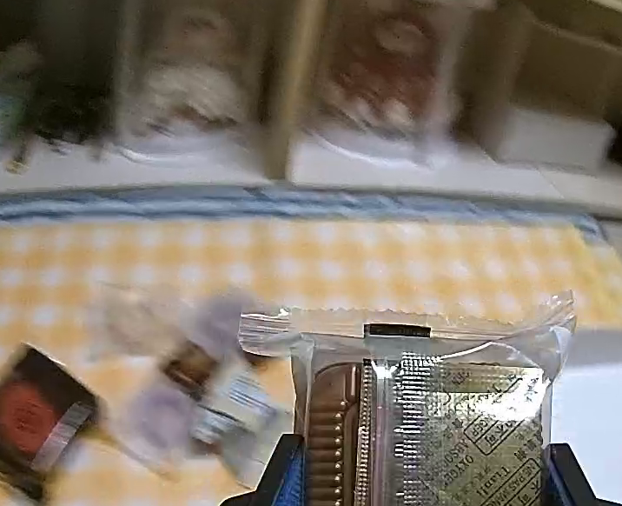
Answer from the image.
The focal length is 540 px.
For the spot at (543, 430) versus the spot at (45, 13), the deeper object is the spot at (45, 13).
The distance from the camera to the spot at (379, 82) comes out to 0.56 metres.
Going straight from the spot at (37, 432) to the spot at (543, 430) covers 0.34 metres.
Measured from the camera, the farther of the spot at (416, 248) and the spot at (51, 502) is the spot at (416, 248).
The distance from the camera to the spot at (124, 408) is 0.37 metres.
